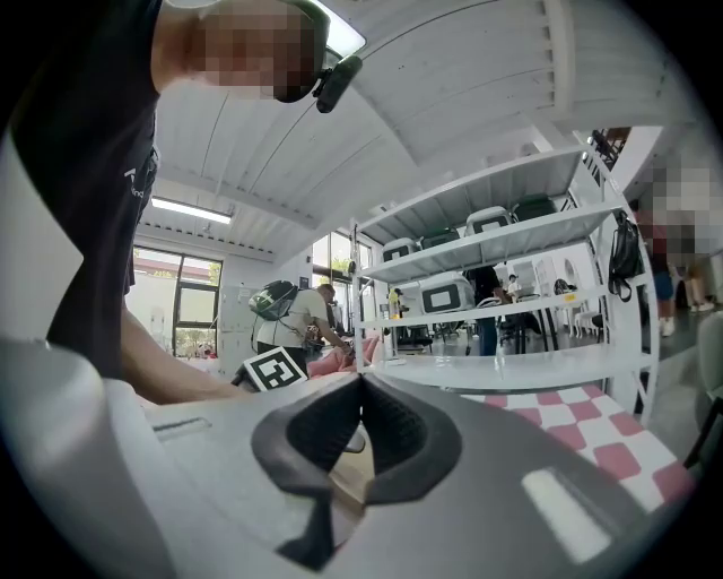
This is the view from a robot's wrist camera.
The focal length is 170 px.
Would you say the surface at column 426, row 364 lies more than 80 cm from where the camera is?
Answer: yes
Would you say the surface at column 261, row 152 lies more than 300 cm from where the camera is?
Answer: no
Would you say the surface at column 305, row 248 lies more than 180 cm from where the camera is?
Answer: yes
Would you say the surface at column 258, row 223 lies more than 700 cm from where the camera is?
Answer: no
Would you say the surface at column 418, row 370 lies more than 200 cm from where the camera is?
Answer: no
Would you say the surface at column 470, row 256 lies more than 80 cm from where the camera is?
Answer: yes
